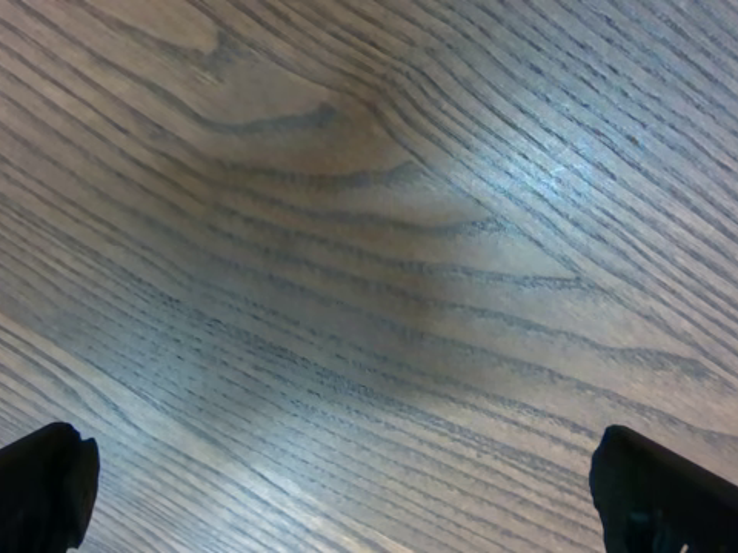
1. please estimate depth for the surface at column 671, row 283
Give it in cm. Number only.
16.4
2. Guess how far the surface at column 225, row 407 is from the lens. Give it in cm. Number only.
17.7
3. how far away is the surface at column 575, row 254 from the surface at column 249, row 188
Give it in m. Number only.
0.104
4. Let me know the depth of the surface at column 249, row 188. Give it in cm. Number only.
15.5
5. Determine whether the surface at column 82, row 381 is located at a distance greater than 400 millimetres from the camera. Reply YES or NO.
NO
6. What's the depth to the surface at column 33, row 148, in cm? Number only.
15.1
